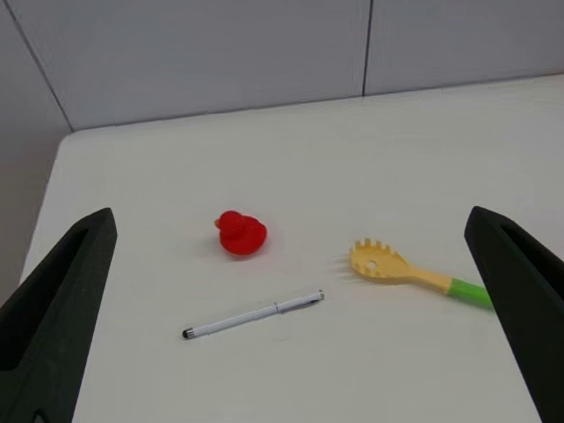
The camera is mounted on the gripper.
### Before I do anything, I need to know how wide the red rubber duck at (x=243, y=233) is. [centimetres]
5.1 cm.

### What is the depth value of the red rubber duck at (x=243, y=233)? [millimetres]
482 mm.

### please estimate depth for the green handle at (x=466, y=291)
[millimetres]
431 mm.

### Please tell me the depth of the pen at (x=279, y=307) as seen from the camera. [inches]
17.7 in.

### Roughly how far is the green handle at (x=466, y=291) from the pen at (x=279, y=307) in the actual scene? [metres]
0.174 m.

